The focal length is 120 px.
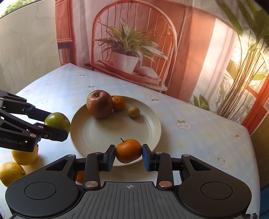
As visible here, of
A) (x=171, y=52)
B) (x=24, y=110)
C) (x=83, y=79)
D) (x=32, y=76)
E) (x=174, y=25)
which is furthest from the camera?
(x=32, y=76)

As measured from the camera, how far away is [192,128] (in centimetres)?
30.6

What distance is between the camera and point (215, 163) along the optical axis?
0.228 metres

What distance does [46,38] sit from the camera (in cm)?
67.8

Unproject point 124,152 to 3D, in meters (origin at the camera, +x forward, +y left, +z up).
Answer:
(0.136, 0.005, -0.038)

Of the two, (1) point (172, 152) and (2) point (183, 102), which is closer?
(1) point (172, 152)

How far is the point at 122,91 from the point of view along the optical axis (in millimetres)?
402

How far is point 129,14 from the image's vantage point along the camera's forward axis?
0.365m

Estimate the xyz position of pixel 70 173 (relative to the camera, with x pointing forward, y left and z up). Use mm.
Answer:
(66, 36, -34)

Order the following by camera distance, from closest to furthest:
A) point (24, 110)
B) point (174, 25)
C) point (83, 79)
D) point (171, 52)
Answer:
1. point (24, 110)
2. point (174, 25)
3. point (171, 52)
4. point (83, 79)

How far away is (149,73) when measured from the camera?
0.502 meters

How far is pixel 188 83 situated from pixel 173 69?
0.274 ft

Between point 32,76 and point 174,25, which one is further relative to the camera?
point 32,76

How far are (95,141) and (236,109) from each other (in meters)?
0.545

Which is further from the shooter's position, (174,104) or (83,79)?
(83,79)

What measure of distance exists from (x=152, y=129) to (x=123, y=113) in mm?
86

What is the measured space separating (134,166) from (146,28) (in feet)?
1.493

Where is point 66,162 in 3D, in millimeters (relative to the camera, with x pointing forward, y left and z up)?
(78, 45, -32)

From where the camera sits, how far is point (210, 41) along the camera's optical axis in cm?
30.5

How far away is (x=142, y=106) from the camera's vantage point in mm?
315

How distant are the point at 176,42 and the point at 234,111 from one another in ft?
1.223

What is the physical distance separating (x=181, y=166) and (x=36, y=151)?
252 mm

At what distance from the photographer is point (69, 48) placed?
60.7cm
